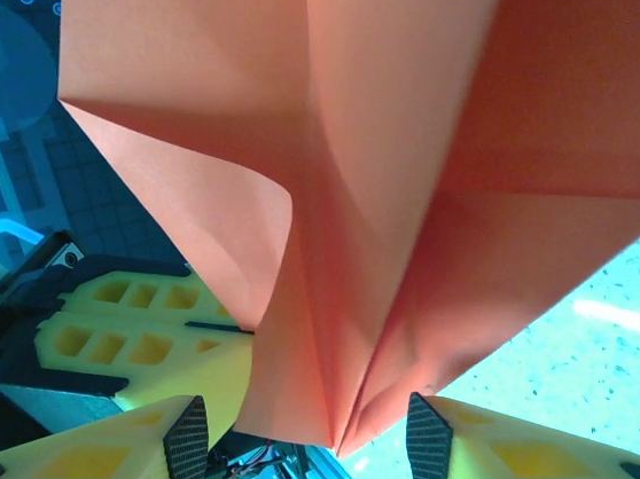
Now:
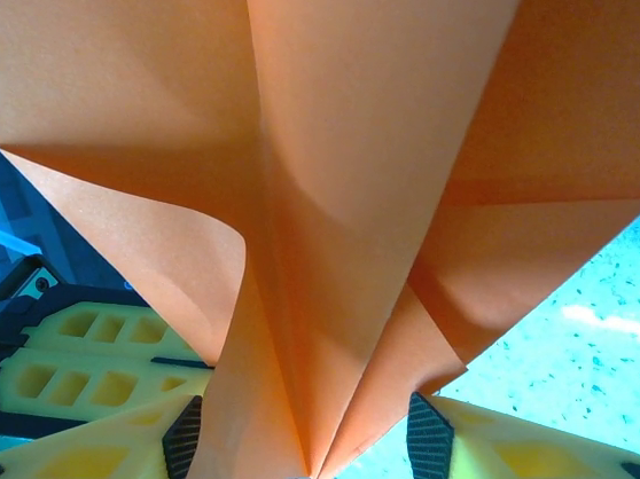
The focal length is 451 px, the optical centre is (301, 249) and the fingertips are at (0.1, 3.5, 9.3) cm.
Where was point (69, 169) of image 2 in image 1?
[127, 122]
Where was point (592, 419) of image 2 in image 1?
[614, 400]
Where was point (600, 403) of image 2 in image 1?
[623, 384]
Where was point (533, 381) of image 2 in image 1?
[555, 363]
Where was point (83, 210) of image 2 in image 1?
[136, 164]
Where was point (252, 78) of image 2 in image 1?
[304, 44]
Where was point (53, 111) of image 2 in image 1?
[114, 67]
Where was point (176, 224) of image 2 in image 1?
[223, 181]
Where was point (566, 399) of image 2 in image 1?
[588, 381]
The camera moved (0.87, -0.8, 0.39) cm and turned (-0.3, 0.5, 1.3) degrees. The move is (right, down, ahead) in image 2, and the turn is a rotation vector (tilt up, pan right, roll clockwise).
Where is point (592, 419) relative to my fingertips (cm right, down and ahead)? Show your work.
Same point in image 1: (614, 400)
Lens distortion: small
With the camera's turn undone = (614, 400) rotated by (0.3, -0.5, -1.3) degrees = (611, 389)
Shift in y = 389 - 419 = -30 px
Pixels from centre = 389 - 249 = 140 px
Depth = (focal length × move down - pixels from centre × move ahead) / shift = (451 × (-0.8) - 140 × 0.39) / (-30) = (-360.8 - 54.6) / (-30) = -415.4 / (-30) = 13.8 cm
Right of the camera = (x - centre x) × depth / focal length = (592 - 301) × 13.8 / 451 = 8.9 cm
Down from the camera = (y - centre y) × depth / focal length = (419 - 249) × 13.8 / 451 = 5.2 cm
Offset = (right, down, depth) - fingertips = (8.9, 5.2, 13.8) - (0.1, 3.5, 9.3) = (8.8, 1.7, 4.5) cm
If I closed now, would that point be between the fingertips? no
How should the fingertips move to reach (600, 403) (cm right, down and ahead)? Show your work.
Same point in image 1: (623, 384)
Lens distortion: small
With the camera's turn undone = (623, 384) rotated by (0.3, -0.5, -1.3) degrees = (620, 373)
Shift in y = 373 - 403 = -30 px
Pixels from centre = 373 - 249 = 124 px
Depth = (focal length × move down - pixels from centre × move ahead) / shift = (451 × (-0.8) - 124 × 0.39) / (-30) = (-360.8 - 48.36) / (-30) = -409.16 / (-30) = 13.6 cm
Right of the camera ≈ 9.2 cm
Down from the camera ≈ 4.7 cm
Offset = (right, down, depth) - fingertips = (9.2, 4.7, 13.6) - (0.1, 3.5, 9.3) = (9.1, 1.2, 4.3) cm
If I closed now, would that point be between the fingertips? no
